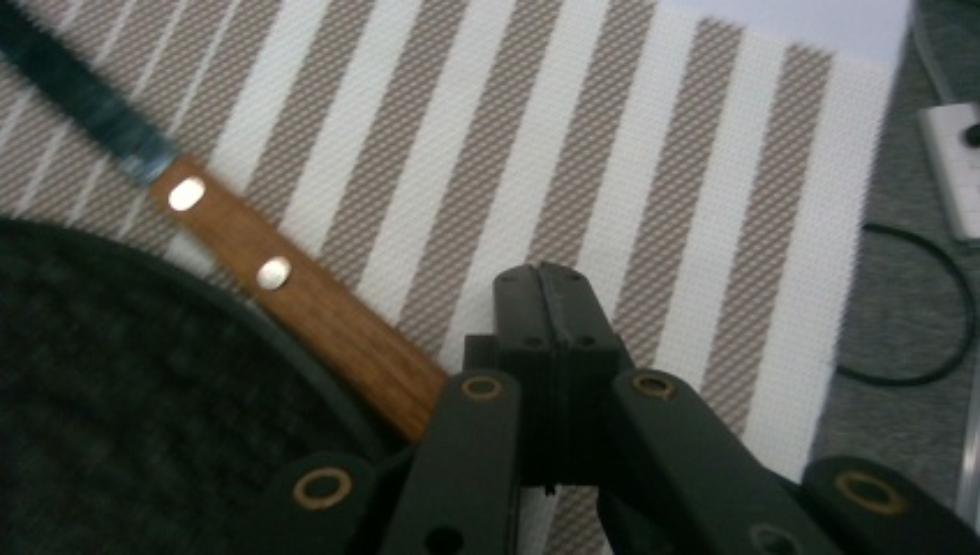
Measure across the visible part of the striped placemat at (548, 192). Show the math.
Actual size ≈ 18.4 cm
Opposite edges: (111, 78), (849, 271)
Apparent size = √((849 - 111)² + (271 - 78)²) = 763 px
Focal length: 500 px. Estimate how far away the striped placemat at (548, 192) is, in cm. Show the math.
Depth = focal length × actual size / apparent size = 500 × 18.4 / 763 = 12.1 cm
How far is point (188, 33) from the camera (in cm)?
12.7
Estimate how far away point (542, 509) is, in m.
0.106
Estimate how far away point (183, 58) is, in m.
0.125
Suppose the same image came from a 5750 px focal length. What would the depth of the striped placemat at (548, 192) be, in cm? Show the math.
Depth = focal length × actual size / apparent size = 5750 × 18.4 / 763 = 138.7 cm
